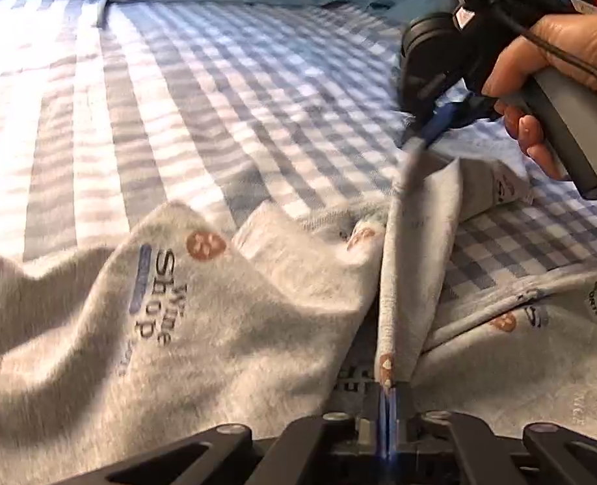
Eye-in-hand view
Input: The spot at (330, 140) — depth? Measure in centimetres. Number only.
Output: 38.3
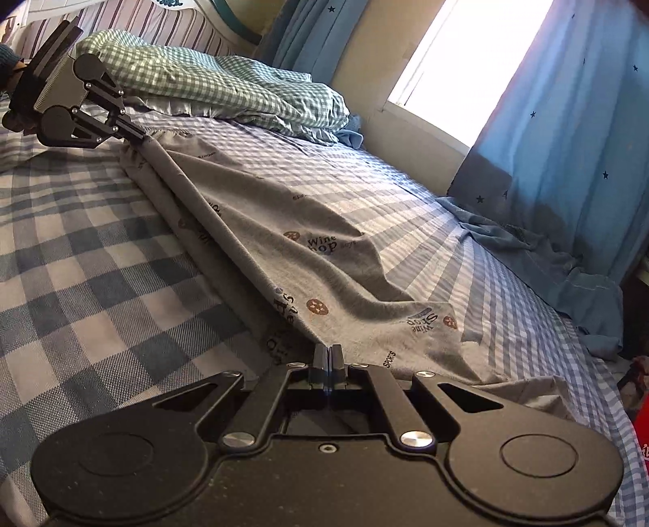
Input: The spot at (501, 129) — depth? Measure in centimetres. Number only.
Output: 105.9
